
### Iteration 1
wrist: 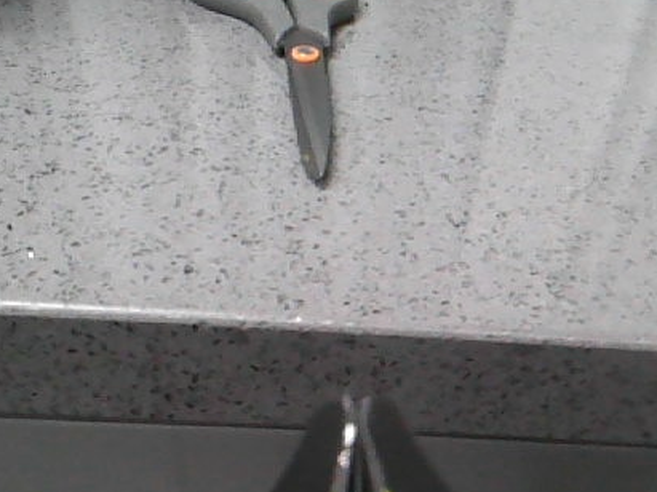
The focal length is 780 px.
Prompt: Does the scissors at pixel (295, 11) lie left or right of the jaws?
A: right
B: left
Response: B: left


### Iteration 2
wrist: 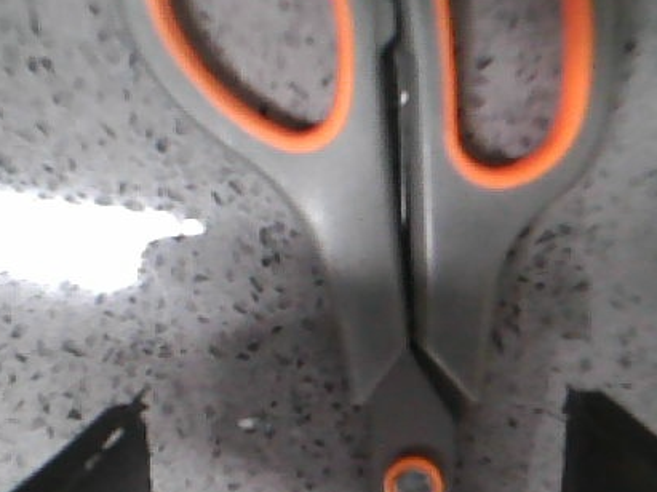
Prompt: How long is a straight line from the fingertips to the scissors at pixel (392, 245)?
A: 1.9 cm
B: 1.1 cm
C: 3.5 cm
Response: C: 3.5 cm

